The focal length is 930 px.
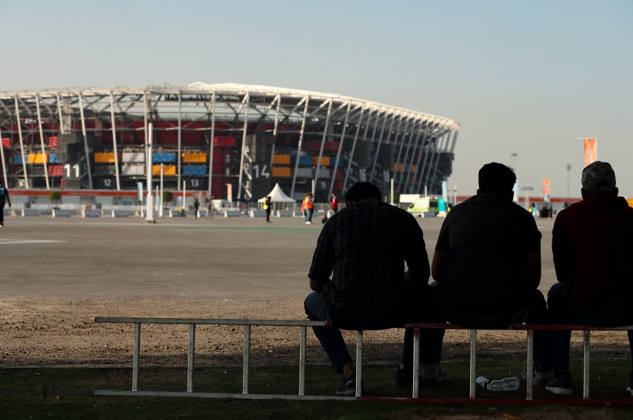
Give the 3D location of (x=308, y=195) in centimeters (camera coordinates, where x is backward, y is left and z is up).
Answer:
(-4716, 40, 72)

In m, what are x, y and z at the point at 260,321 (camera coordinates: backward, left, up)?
(-5.43, 0.33, -0.65)

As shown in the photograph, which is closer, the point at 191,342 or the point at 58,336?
the point at 191,342

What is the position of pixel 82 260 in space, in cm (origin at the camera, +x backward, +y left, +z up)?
(-1842, 465, -100)

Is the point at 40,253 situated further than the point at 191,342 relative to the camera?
Yes

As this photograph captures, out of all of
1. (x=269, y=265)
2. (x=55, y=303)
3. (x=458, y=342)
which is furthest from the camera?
(x=269, y=265)

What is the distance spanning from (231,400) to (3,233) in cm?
2694

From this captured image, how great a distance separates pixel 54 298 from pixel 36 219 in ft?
148

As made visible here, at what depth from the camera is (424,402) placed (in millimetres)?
5340

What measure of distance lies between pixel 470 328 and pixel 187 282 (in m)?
8.95

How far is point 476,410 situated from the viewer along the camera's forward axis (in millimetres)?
5133

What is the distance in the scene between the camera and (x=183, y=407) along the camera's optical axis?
5188mm

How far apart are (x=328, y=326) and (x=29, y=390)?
188 cm

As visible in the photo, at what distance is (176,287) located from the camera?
13070mm

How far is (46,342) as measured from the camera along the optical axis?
774 centimetres

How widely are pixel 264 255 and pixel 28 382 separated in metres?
15.2

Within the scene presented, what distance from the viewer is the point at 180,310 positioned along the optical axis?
10117 mm

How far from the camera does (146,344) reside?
303 inches

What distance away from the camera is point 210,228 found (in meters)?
41.5

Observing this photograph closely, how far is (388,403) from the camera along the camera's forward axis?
17.6 feet

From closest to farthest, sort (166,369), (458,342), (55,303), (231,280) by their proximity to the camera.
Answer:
(166,369), (458,342), (55,303), (231,280)

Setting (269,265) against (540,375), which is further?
(269,265)

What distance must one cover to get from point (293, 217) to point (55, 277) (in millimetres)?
64730
